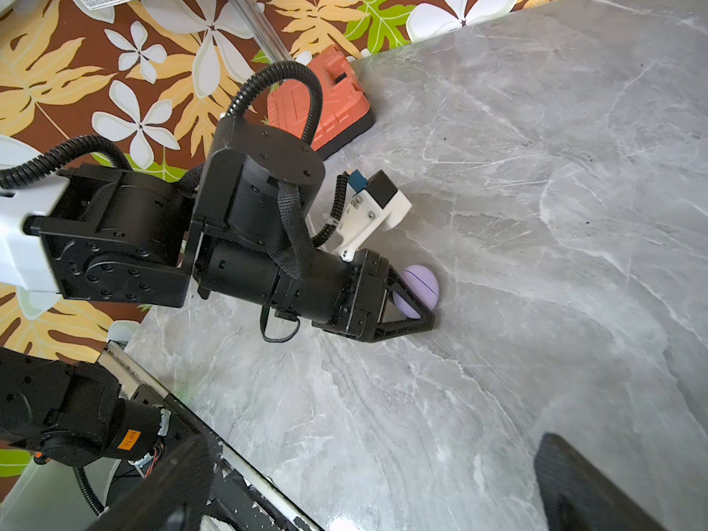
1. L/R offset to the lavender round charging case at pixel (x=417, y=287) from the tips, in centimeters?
Maybe 4.8cm to the right.
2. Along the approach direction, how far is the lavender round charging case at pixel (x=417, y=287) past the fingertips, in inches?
About 9.1in along the axis.
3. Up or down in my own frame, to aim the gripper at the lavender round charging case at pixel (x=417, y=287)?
You'd move down.
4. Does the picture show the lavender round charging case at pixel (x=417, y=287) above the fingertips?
Yes.
